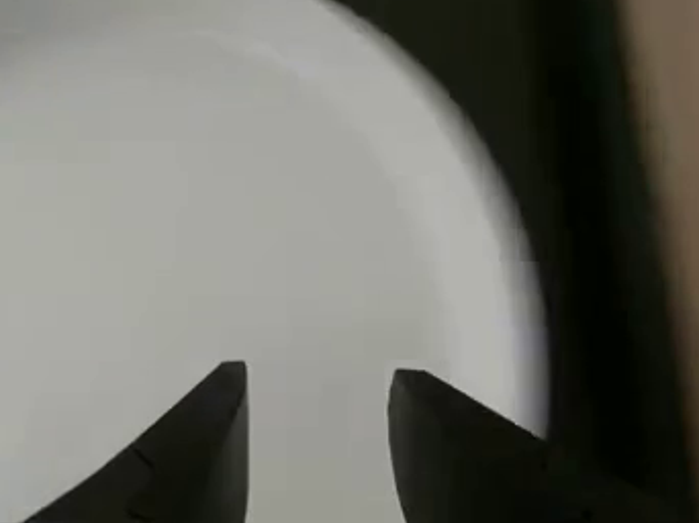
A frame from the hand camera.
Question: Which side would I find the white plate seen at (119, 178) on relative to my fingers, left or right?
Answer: left

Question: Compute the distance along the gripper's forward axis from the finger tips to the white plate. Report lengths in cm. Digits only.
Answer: 13.6

